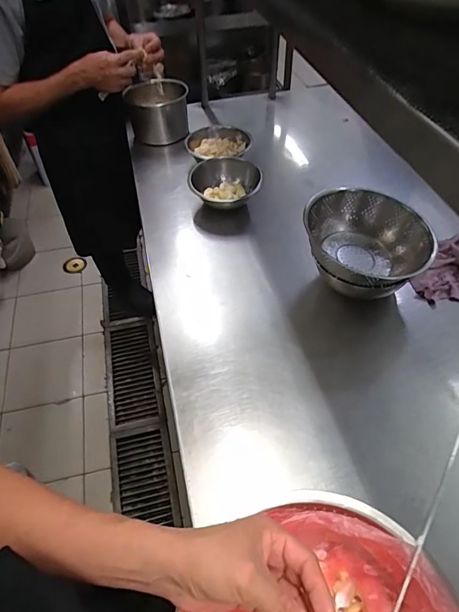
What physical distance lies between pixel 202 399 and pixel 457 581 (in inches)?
15.60

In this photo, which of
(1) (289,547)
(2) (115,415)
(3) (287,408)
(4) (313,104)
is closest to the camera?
(1) (289,547)

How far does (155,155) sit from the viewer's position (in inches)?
45.77

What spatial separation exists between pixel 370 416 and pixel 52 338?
153.1 centimetres

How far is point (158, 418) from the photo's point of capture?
153.7cm

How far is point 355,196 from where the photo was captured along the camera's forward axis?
0.78 metres

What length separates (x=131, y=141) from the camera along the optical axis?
1176 mm

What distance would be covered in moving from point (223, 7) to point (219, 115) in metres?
0.66

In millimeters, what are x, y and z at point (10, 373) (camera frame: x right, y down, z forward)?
(-885, 273, 1688)

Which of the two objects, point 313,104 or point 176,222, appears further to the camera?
point 313,104

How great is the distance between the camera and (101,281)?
2.01m

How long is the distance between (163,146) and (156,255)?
1.349ft

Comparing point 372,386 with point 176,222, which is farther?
point 176,222

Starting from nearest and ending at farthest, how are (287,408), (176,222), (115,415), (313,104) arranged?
(287,408) → (176,222) → (313,104) → (115,415)

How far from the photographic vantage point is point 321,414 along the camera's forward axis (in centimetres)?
64.2

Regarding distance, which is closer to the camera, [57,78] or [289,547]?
[289,547]

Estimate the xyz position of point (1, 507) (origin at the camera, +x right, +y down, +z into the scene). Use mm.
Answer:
(-182, 161, 334)

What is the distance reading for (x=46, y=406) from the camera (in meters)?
1.59

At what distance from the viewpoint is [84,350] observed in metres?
1.77

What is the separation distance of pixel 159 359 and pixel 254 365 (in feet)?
3.48

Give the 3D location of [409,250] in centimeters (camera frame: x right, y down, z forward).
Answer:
(31.9, -9.8, 74.0)

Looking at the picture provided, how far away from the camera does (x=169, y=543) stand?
1.089ft

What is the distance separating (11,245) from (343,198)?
1.72 m
